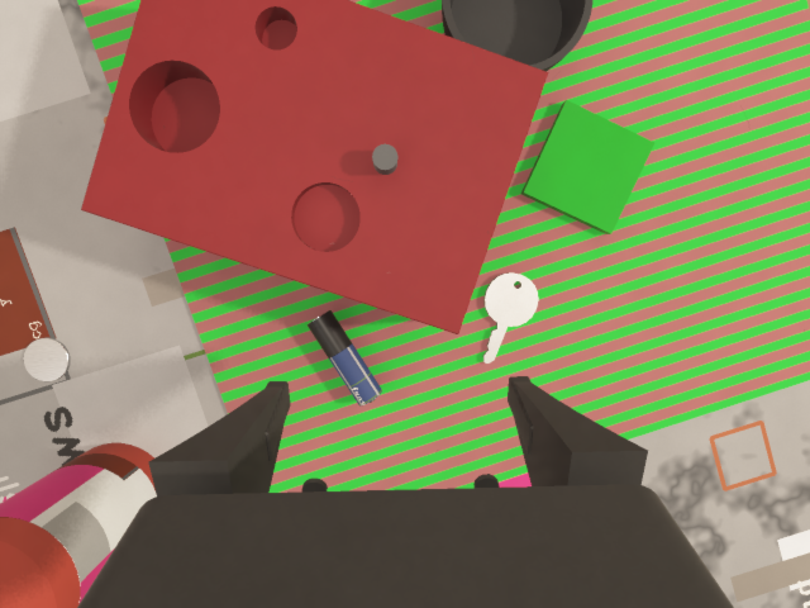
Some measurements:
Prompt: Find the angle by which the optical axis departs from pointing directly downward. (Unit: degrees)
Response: 5

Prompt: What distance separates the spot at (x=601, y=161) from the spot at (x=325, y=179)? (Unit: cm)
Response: 14.5

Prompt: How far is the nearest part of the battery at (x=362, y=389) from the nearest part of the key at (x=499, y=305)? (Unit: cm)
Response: 5.5

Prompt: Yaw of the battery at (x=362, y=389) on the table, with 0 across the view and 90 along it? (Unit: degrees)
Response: 58

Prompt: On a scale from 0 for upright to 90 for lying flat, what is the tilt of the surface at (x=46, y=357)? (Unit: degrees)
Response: 90

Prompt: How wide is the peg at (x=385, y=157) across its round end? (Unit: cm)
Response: 1.0

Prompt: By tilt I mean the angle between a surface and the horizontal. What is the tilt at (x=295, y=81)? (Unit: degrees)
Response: 0

